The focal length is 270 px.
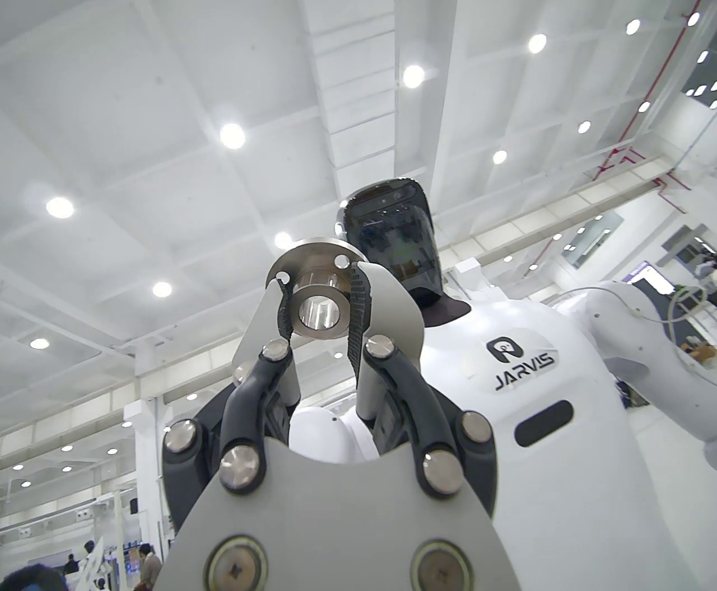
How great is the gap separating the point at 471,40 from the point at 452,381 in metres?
3.482

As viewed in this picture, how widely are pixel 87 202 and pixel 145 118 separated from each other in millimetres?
1058

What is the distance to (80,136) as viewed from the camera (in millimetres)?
2118

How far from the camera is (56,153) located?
2.134 m

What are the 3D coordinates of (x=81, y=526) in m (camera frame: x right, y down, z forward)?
(-4.312, 3.952, 3.938)

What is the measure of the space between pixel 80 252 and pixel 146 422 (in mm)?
2789

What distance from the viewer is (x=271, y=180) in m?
3.001

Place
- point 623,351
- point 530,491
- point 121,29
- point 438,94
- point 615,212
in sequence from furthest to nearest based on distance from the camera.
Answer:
point 615,212 → point 438,94 → point 121,29 → point 623,351 → point 530,491

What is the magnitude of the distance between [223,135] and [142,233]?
1.441m

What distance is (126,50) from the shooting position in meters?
1.837

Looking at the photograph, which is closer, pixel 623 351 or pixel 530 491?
pixel 530 491

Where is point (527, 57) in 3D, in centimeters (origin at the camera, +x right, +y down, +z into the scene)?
(203.1, -254.6, 269.2)

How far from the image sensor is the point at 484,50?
8.243 ft

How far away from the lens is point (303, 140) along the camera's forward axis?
2.774 metres

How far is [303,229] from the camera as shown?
11.967ft

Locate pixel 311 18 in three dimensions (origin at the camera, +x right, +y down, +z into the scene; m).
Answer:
(-0.243, -2.049, 1.918)

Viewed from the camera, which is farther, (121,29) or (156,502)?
(156,502)

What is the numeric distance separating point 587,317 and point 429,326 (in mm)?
225

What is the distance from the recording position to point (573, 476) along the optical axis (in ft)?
0.752

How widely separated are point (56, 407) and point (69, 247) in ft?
12.107

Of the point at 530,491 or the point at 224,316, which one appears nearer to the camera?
the point at 530,491

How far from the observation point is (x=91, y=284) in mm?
3162

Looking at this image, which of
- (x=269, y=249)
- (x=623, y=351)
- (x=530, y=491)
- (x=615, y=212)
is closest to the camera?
(x=530, y=491)
